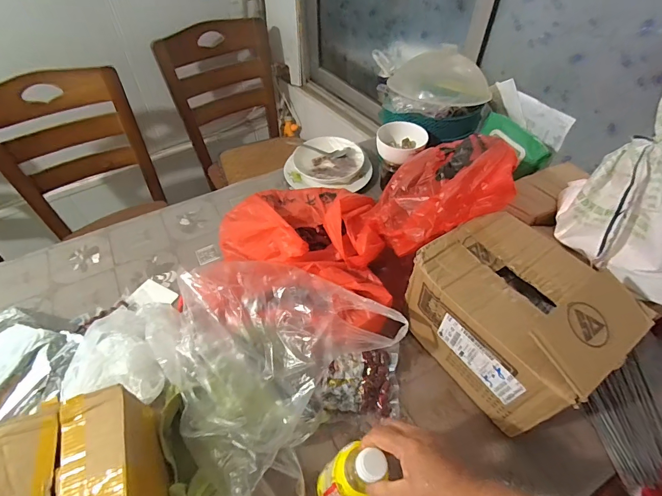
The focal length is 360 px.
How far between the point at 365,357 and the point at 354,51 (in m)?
1.129

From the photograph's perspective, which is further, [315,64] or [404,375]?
[315,64]

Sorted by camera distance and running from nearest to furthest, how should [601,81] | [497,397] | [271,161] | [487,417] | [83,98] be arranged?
[497,397] → [487,417] → [601,81] → [83,98] → [271,161]

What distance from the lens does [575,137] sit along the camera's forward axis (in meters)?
0.794

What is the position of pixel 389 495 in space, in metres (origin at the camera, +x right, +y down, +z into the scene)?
(0.058, 0.244, 0.358)

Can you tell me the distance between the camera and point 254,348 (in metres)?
0.510

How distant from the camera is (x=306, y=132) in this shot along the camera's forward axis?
1.630 meters

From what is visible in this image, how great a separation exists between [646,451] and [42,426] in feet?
2.588

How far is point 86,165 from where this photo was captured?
1.278 m

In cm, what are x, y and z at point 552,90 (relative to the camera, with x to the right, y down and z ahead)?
(48.3, -34.5, 79.5)

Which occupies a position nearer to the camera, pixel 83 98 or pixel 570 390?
pixel 570 390

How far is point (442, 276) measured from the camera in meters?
0.497

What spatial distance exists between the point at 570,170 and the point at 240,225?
0.678 m

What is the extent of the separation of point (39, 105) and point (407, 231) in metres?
1.190

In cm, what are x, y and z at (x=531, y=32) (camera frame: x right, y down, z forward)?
(42.6, -45.8, 77.4)

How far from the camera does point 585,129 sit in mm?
769

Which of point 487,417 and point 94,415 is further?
point 487,417

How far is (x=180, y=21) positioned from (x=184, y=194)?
734 millimetres

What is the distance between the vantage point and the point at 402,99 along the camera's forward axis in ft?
2.584

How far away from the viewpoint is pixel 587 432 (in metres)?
0.546

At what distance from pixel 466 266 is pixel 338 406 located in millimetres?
283

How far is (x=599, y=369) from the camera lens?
15.93 inches

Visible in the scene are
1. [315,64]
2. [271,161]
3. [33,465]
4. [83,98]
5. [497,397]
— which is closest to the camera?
[33,465]
